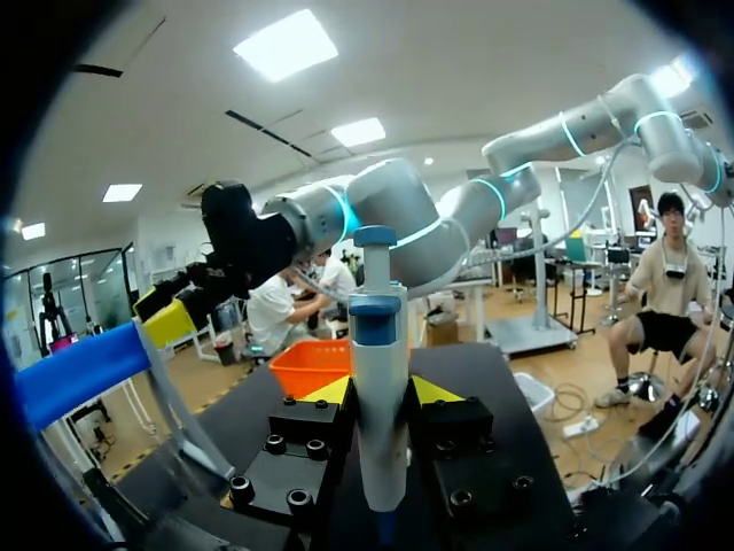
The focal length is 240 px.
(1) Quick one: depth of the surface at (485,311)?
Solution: approximately 3.20 metres
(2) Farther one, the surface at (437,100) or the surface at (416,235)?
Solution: the surface at (437,100)
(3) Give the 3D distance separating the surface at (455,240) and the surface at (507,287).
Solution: approximately 4.67 metres
